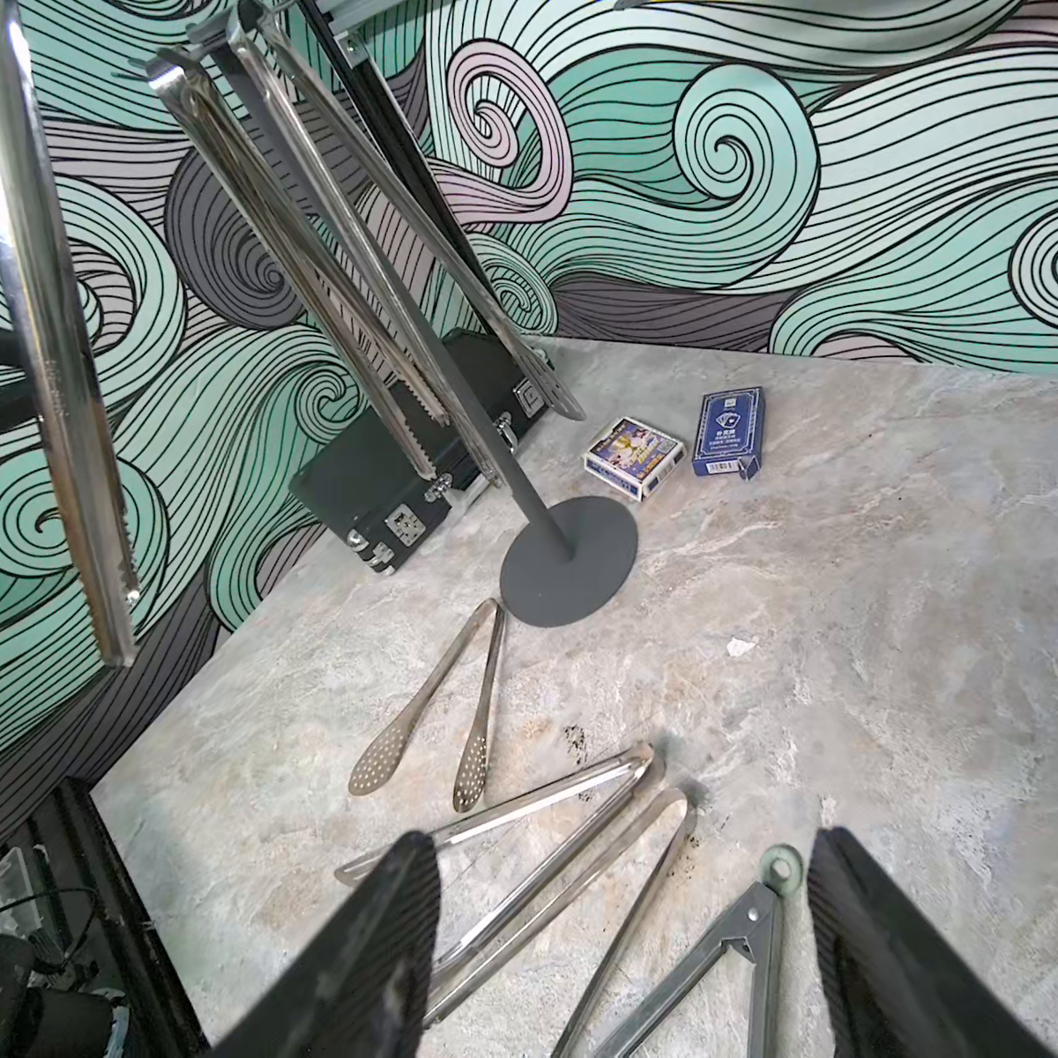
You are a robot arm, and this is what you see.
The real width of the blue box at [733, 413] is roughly 63 millimeters.
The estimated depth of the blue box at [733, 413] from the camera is 593 millimeters.
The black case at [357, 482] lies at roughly 681 millimeters from the camera.
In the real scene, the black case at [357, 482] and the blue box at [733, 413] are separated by 426 millimeters, point to point.
